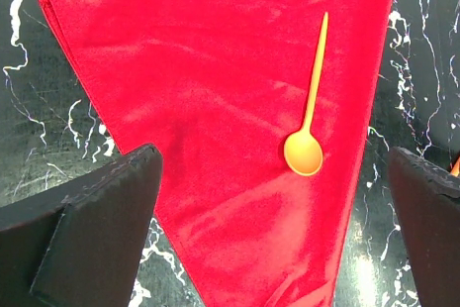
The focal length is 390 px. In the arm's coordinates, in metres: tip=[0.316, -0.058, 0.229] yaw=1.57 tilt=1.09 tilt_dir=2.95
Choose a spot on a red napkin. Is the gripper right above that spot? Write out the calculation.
Red napkin: at (188, 44)
Spot straight below the gripper: (196, 167)
Gap right in the image ≈ -0.013 m
Gap up in the image ≈ 0.115 m
Image right, in the arm's axes = (cos(yaw), sin(yaw)) = (cos(1.57), sin(1.57)) = (0.001, 1.000)
Image up, in the arm's axes = (-sin(yaw), cos(yaw)) = (-1.000, 0.001)
Move = gap right · image right + gap up · image up = -0.013 · (0.001, 1.000) + 0.115 · (-1.000, 0.001) = (-0.115, -0.013) m
Target = tip + move = (0.316, -0.058) + (-0.115, -0.013) = (0.201, -0.071) m
Length of the move = √((-0.115)² + (-0.013)²) = 0.116 m
Lined up (within 0.02 m)? 0.116 ≥ 0.02, so no
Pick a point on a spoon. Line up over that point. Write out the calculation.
Spoon: at (303, 150)
Spot straight below the gripper: (196, 167)
Gap right in the image ≈ 0.102 m
Gap up in the image ≈ 0.019 m
Image right, in the arm's axes = (cos(yaw), sin(yaw)) = (cos(1.57), sin(1.57)) = (0.001, 1.000)
Image up, in the arm's axes = (-sin(yaw), cos(yaw)) = (-1.000, 0.001)
Move = gap right · image right + gap up · image up = 0.102 · (0.001, 1.000) + 0.019 · (-1.000, 0.001) = (-0.019, 0.102) m
Target = tip + move = (0.316, -0.058) + (-0.019, 0.102) = (0.297, 0.044) m
Length of the move = √((-0.019)² + 0.102²) = 0.104 m
Lined up to begin with (within 0.02 m)? 0.104 ≥ 0.02, so no
